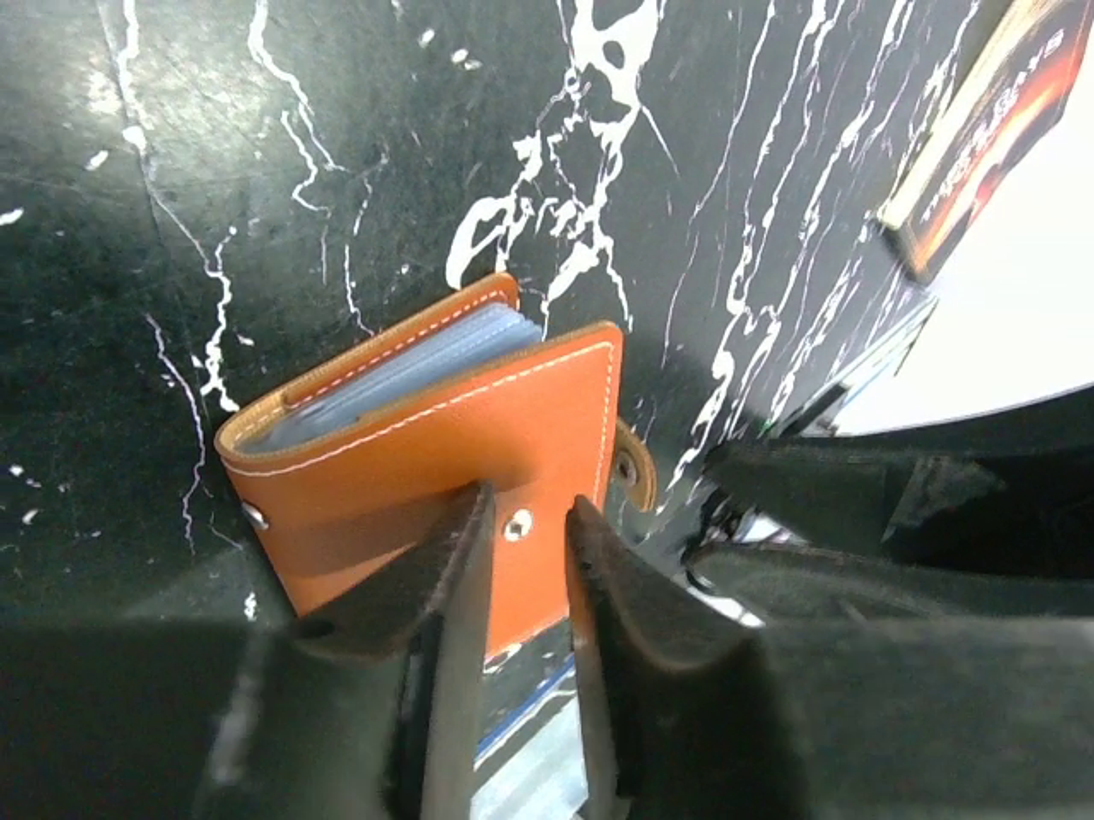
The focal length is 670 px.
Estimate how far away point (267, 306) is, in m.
0.111
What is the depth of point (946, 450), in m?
0.178
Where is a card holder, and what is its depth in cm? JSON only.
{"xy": [335, 503], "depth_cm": 12.5}
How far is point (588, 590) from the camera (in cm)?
8.9
